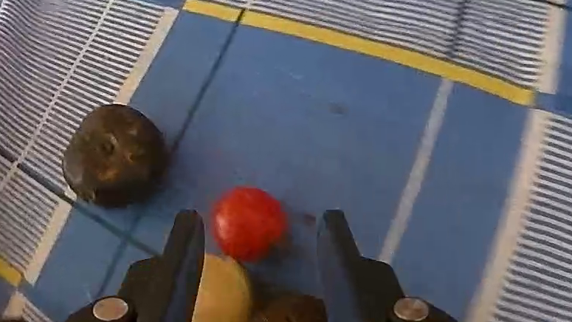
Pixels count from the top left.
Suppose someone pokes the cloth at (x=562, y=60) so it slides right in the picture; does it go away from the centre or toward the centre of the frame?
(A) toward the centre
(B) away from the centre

B

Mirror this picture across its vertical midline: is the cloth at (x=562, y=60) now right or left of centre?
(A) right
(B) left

B

